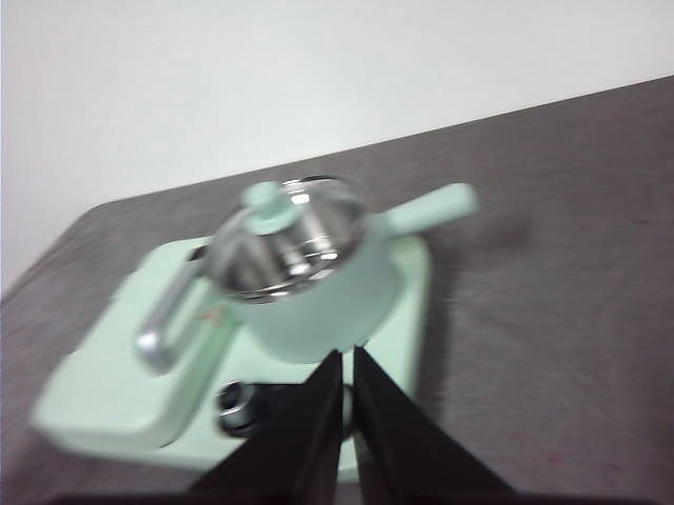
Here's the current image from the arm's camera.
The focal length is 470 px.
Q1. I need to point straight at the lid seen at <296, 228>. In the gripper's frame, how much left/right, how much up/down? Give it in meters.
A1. Move 0.041 m left and 0.054 m down.

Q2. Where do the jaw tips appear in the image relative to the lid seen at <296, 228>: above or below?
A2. The jaw tips appear below the lid seen at <296, 228> in the image.

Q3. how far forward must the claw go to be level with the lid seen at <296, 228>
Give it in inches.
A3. Looks like 10.7 in.

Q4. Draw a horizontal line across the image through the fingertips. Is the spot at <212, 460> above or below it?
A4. The spot at <212, 460> appears below the fingertips in the image.

